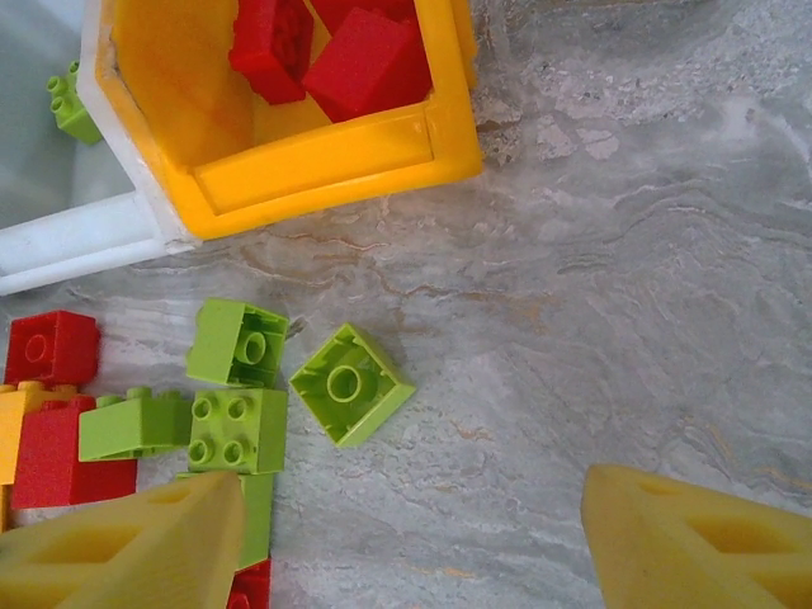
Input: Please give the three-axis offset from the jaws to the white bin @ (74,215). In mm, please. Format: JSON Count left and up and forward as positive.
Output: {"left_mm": 142, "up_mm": 18, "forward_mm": 135}
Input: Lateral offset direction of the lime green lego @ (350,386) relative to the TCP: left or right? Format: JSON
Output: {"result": "left"}
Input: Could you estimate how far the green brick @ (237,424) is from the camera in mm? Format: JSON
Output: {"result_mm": 188}
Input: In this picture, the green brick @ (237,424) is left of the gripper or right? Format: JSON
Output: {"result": "left"}
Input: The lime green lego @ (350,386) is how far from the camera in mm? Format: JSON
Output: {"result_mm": 187}
